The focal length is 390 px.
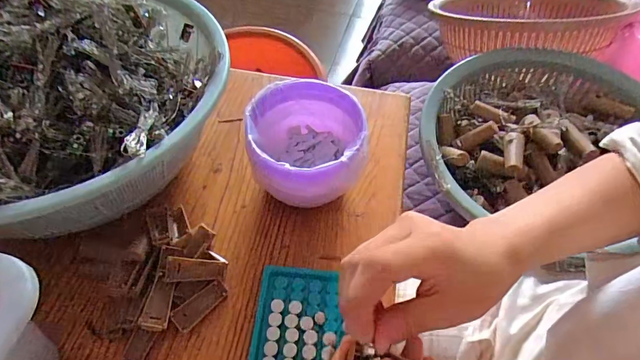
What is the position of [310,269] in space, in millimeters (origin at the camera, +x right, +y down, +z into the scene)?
(-9, 84, 362)

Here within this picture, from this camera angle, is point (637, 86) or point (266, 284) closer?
point (266, 284)

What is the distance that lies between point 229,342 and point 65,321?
5.46 inches

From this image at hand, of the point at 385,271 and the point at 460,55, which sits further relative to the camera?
the point at 460,55

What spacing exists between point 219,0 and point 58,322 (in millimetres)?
1384

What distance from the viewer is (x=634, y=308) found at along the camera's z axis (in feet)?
0.770

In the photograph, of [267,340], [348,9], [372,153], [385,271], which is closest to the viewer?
[385,271]

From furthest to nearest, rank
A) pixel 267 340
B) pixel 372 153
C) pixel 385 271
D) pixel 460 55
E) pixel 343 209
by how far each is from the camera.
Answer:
pixel 460 55 > pixel 372 153 > pixel 343 209 > pixel 267 340 > pixel 385 271

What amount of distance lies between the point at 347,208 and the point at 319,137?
3.25 inches

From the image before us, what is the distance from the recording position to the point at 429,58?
2.390ft

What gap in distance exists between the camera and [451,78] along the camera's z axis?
496mm

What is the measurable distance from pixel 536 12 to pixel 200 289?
0.706 meters

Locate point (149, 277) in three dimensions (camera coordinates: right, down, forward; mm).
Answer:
(-145, 83, 330)

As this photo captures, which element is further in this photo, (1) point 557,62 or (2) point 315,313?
(1) point 557,62

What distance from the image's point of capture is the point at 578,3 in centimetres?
62.8

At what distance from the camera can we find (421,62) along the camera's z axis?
73.7 centimetres

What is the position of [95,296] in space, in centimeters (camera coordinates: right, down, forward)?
(-19.3, 10.0, 33.2)

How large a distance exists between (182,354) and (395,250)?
22.0cm

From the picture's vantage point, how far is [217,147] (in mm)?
439

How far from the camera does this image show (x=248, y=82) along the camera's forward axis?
0.506 m

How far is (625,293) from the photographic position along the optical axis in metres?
0.239

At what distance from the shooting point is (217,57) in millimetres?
347

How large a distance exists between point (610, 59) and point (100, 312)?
64.5 centimetres
